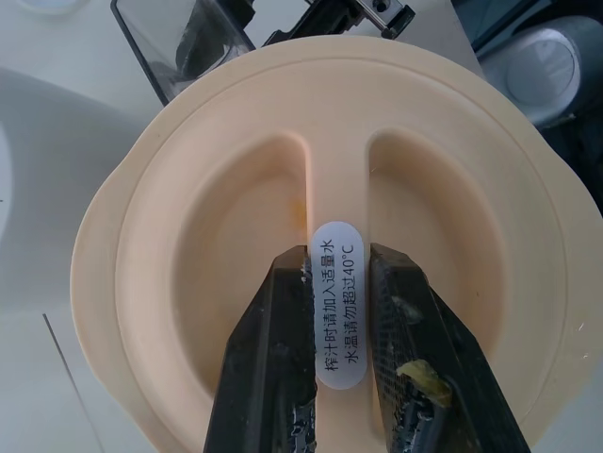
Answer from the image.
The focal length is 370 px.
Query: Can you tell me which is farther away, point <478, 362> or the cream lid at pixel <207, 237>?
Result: The cream lid at pixel <207, 237>.
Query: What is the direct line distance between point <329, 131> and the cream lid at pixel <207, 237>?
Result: Roughly 4.6 cm.
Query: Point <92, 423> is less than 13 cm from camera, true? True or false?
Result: False.
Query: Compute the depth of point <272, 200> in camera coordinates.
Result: Roughly 11.2 cm.
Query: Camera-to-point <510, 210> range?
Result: Roughly 9.8 cm.
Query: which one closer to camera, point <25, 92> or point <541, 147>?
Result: Point <541, 147>.
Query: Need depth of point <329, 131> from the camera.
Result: Roughly 9.9 cm.
